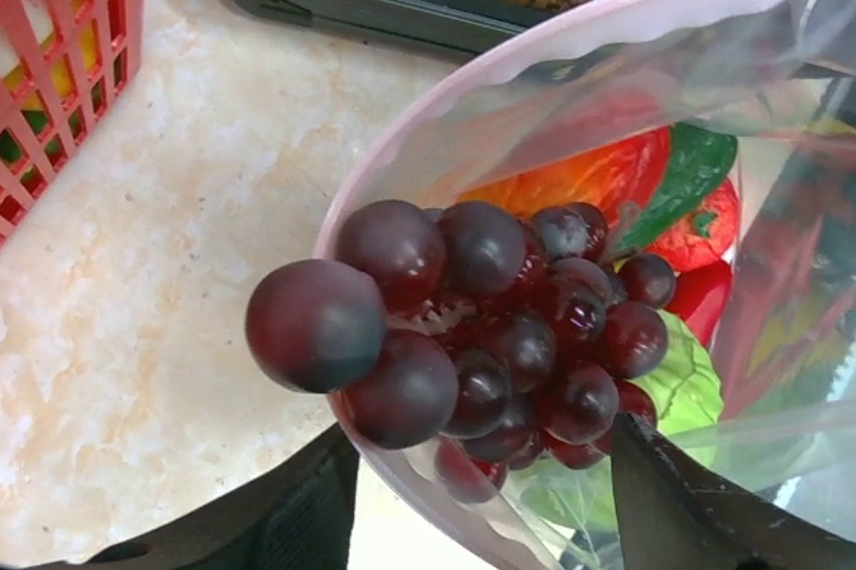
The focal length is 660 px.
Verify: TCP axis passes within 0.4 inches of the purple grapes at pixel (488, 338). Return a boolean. false
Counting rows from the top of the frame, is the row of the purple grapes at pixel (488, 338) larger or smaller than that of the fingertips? Smaller.
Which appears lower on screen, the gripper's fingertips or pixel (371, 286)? The gripper's fingertips.
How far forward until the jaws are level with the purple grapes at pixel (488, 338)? Approximately 0.4 inches.
